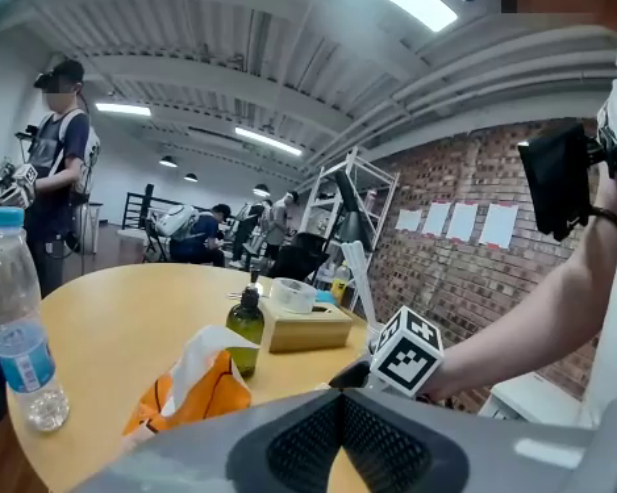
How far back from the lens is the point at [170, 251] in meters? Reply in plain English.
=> The point at [170, 251] appears at a camera distance of 2.10m.
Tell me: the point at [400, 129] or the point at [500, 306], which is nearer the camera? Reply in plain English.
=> For the point at [400, 129] versus the point at [500, 306], closer to the camera is the point at [500, 306].
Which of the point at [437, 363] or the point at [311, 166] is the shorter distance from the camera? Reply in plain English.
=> Between the point at [437, 363] and the point at [311, 166], the one closer to the camera is the point at [437, 363].
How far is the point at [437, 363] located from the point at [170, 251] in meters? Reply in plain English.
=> The point at [437, 363] and the point at [170, 251] sit about 2.58m from each other.
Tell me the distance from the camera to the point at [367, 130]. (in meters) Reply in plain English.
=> From the viewpoint of this photo, the point at [367, 130] is 2.60m away.
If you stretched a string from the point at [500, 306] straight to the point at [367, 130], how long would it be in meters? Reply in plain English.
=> From the point at [500, 306] to the point at [367, 130] it is 2.65m.
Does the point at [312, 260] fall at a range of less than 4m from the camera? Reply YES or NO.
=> YES
